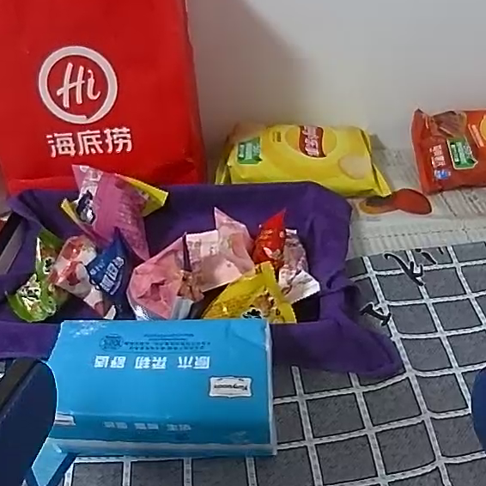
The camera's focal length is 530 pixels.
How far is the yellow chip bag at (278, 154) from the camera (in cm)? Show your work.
Physical size ≈ 16.5 cm
Opposite edges: (225, 149), (372, 163)
Size in the image = sqrt((372 - 225)^2 + (163 - 149)^2) = 148 px
Distance = focal length * physical size / size in the image = 530 * 16.5 / 148 = 59.1 cm
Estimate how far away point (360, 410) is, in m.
0.36
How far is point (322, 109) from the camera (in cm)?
64.7
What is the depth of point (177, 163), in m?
0.55
